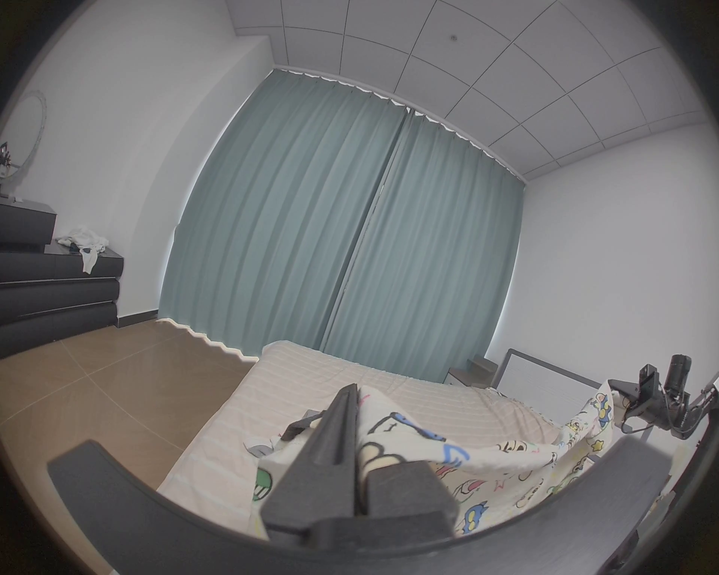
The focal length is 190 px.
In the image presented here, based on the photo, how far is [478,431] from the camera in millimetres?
788

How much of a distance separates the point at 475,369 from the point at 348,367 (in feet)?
4.831

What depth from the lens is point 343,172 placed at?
4.953 ft

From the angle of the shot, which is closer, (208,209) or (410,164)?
(208,209)

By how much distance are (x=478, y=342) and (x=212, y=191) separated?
297.3 cm

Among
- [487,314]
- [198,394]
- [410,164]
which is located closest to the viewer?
[198,394]

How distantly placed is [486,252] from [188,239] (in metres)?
2.853

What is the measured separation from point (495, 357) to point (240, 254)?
261.1 cm

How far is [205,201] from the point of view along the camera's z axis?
1.341 metres

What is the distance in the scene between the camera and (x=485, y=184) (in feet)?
5.683

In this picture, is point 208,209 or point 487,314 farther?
point 487,314

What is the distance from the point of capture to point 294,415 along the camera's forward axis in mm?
599

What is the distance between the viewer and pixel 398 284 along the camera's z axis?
1646 mm

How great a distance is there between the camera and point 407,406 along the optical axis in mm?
914

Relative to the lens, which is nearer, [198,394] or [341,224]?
[198,394]

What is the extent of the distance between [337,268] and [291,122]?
145.9cm

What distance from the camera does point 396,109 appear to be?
1.543 m

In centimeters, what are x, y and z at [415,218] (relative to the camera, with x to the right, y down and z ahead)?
(50.9, -61.2, 163.5)

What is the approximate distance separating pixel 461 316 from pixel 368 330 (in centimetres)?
93.8

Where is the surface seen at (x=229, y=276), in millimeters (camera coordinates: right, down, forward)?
(-1090, -90, 1447)

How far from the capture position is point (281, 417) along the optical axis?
1.847ft

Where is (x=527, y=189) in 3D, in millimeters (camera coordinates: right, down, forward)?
(2126, -1241, 1792)

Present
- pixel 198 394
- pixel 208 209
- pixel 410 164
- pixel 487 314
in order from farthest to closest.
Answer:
pixel 487 314 > pixel 410 164 > pixel 208 209 > pixel 198 394
